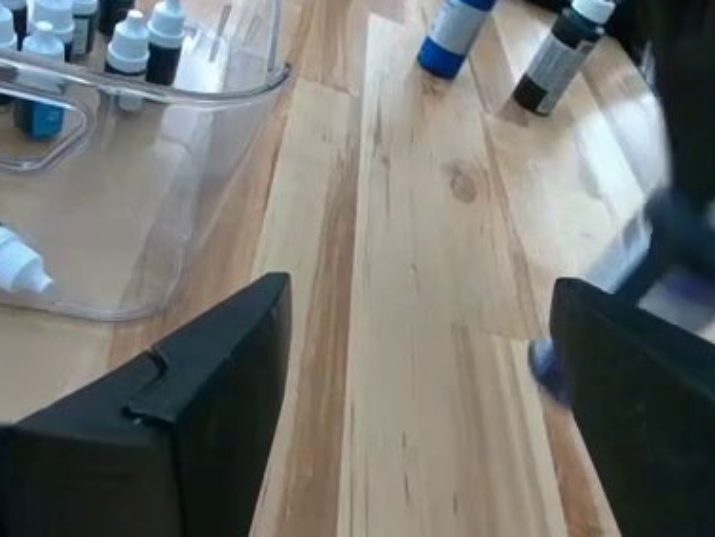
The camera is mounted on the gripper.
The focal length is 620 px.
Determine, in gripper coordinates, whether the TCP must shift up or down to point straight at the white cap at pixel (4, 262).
down

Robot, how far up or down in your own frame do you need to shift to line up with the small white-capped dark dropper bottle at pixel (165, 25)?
34 mm up

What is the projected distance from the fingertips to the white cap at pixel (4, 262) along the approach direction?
79 mm

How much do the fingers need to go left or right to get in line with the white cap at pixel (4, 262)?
130 mm to the left

